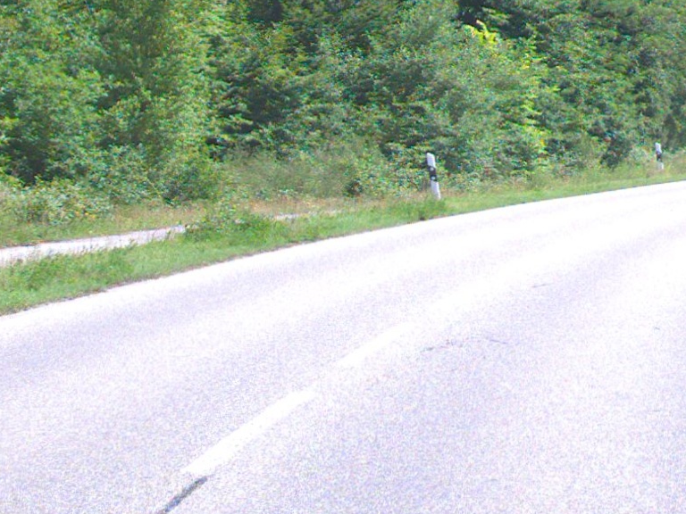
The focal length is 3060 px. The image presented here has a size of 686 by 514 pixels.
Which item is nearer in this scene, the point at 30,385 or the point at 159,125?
the point at 30,385

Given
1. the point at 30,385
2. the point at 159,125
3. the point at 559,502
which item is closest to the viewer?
the point at 559,502

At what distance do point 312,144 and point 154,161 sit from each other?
1803cm

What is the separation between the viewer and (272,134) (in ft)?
249

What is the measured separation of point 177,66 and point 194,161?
2.03m

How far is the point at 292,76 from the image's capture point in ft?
250

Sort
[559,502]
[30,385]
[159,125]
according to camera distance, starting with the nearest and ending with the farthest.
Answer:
[559,502] → [30,385] → [159,125]

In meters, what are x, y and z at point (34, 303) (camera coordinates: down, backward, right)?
(0.36, -23.76, -2.38)

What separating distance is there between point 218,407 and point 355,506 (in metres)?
3.94

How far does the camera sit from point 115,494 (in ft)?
40.8

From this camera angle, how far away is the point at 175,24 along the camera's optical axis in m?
61.5

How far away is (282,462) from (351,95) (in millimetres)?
63065

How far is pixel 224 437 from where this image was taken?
14.5m

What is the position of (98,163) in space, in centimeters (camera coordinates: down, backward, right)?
(-175, -5807, -461)

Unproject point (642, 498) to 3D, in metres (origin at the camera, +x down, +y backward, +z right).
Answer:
(0.97, -12.36, 1.21)

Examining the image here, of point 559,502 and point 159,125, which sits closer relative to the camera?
point 559,502

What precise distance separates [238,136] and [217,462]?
57548mm

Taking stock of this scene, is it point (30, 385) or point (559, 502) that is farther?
point (30, 385)

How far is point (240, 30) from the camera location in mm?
70481

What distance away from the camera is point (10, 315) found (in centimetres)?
2287

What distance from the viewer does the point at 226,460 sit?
13.6 metres

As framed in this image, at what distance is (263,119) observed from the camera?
76.0 meters

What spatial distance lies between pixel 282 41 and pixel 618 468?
63.5 m
